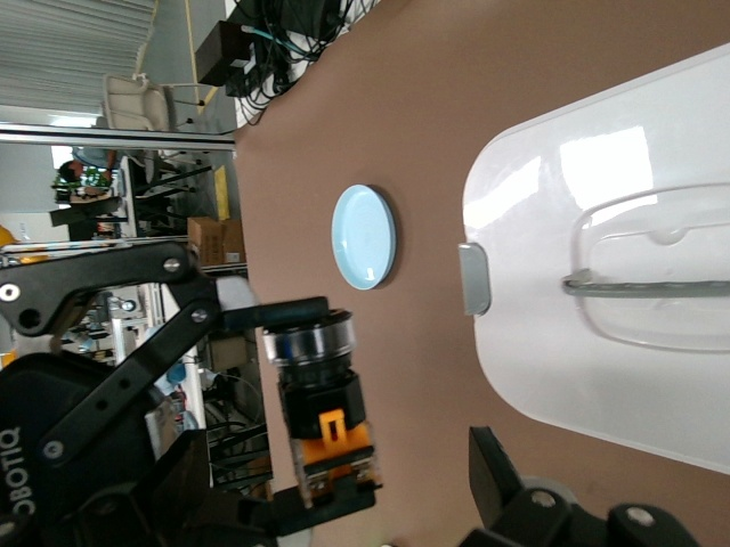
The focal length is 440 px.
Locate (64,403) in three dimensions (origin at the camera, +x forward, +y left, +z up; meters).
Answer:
(0.141, 0.098, -0.042)

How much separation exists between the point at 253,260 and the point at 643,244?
3.771 ft

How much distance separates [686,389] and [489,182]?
0.662ft

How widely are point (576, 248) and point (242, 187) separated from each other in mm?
1154

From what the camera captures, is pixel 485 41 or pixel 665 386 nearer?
pixel 665 386

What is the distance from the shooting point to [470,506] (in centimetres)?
65.3

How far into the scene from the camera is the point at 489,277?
1.249 ft

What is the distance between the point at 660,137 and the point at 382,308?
1.836 feet

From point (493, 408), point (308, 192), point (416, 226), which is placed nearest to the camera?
point (493, 408)

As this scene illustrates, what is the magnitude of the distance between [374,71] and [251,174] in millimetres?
626

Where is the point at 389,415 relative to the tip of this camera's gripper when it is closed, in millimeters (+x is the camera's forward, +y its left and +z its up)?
(638, -50, -196)

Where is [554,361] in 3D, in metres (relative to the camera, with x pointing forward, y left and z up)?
(0.338, -0.144, -0.067)

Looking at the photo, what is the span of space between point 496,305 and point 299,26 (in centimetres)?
77.1

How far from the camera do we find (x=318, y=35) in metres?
0.830

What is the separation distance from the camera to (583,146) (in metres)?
0.302

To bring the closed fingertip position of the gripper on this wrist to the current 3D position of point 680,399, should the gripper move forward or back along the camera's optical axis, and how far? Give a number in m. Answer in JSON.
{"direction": "forward", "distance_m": 0.105}

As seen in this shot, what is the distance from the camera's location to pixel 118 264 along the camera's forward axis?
0.466ft

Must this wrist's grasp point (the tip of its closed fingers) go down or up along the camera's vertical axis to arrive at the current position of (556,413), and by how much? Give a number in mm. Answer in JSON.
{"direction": "down", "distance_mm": 48}

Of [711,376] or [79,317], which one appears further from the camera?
[711,376]

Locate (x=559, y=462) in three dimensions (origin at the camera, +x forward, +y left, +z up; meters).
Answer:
(0.518, -0.226, -0.221)

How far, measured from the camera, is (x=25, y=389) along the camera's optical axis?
0.138 m

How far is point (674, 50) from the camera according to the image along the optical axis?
379 mm

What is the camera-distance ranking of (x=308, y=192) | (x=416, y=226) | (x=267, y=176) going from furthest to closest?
1. (x=267, y=176)
2. (x=308, y=192)
3. (x=416, y=226)

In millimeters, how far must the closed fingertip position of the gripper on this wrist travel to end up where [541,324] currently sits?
233

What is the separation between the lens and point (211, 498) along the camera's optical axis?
16.4 centimetres

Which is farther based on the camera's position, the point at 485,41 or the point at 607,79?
the point at 485,41

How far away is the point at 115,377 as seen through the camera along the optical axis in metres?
0.140
